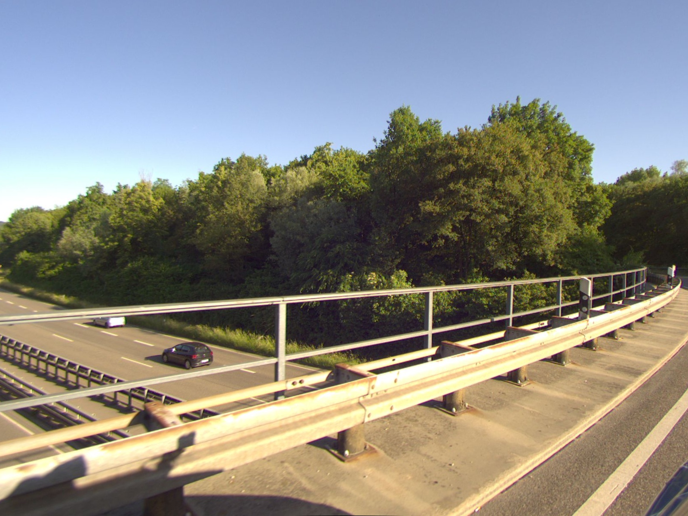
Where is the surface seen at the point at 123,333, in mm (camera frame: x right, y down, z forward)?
(-19677, 6515, 38534)

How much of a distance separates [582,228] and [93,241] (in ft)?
197

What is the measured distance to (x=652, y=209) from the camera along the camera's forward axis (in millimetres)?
69922

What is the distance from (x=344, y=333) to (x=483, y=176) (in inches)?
590

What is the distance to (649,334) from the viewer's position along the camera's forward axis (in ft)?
25.6

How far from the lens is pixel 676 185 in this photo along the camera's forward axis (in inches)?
2604

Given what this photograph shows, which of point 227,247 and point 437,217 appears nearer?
point 437,217

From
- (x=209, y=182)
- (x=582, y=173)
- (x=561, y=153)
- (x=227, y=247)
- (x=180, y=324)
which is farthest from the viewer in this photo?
(x=209, y=182)

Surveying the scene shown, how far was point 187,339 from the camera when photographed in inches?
1462

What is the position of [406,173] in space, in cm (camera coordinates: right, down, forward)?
(444, -578, 3035)

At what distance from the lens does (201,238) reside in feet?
139

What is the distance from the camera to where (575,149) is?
35.6m

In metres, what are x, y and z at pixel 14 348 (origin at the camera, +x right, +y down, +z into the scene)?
(-22.14, 5.82, 29.12)

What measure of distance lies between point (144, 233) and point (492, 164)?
5162cm

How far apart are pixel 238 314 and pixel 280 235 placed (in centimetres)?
811

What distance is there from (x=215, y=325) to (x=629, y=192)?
238 ft

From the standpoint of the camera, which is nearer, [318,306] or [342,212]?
[318,306]

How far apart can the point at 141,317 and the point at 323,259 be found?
2125 centimetres

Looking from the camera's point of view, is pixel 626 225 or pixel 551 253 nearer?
pixel 551 253

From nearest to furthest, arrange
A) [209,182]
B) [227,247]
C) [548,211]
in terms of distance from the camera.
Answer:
[548,211], [227,247], [209,182]

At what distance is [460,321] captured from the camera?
95.0 ft

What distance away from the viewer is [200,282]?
4605cm

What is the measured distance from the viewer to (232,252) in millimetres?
43844
